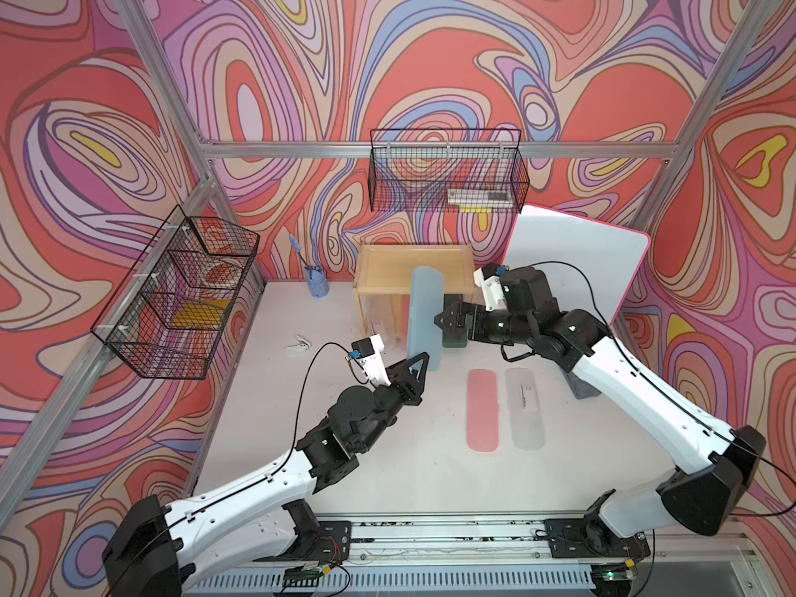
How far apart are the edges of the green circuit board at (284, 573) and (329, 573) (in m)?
0.092
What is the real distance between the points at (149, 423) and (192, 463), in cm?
19.1
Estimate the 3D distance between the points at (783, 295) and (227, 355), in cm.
129.6
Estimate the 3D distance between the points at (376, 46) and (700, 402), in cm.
108.7
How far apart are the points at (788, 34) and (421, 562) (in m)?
1.212
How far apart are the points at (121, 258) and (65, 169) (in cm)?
16.7
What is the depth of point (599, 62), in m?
0.799
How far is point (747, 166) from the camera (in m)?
0.738
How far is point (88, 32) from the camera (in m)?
0.620
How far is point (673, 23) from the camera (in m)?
0.743
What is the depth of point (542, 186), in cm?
101.8
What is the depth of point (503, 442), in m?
0.888
